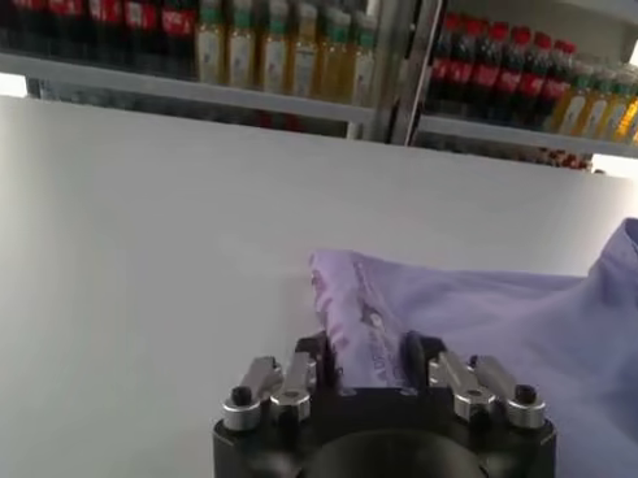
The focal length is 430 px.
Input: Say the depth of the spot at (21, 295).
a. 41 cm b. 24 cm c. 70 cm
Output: b
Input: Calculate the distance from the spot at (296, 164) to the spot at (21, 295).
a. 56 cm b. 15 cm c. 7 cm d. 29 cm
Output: d
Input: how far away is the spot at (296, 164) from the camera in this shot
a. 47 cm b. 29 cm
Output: a
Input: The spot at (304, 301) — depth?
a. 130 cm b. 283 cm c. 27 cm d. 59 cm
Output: c
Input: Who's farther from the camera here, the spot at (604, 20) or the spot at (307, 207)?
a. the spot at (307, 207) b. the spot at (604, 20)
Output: b
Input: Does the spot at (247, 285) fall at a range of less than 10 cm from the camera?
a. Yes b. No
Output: b
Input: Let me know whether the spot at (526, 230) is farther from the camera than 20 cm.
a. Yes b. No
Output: a
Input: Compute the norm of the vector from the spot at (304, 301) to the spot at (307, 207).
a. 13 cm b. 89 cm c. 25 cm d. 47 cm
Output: a
